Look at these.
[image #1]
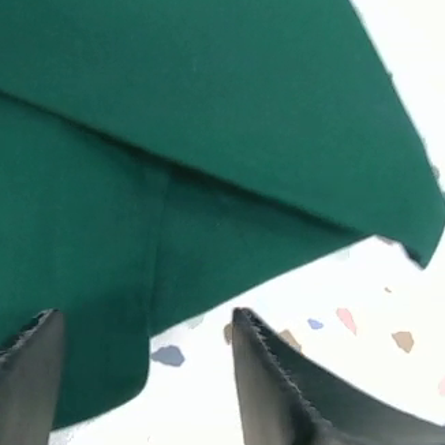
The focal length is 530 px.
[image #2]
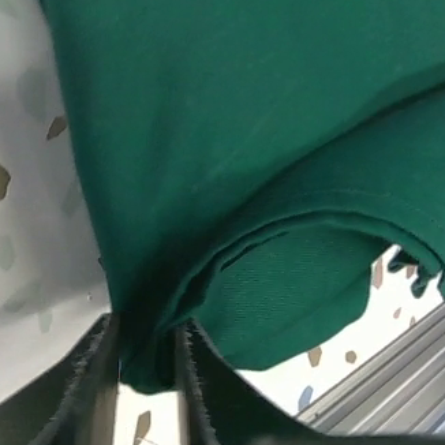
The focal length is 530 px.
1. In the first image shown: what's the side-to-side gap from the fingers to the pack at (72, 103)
Left: 2.7 centimeters.
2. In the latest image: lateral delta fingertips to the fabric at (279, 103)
Right: 4.1 centimeters.
